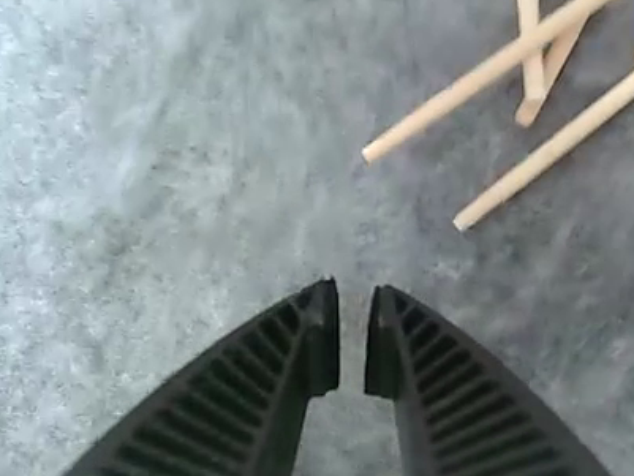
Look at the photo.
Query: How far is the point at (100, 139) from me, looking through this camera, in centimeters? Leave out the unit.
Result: 26.6
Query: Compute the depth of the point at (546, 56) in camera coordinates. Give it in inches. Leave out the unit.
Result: 8.3
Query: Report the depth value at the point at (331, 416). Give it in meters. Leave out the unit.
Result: 0.218
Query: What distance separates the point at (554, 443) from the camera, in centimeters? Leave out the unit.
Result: 9.3
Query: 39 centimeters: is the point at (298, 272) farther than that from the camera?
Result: Nope
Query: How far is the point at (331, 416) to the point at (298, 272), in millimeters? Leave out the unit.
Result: 45
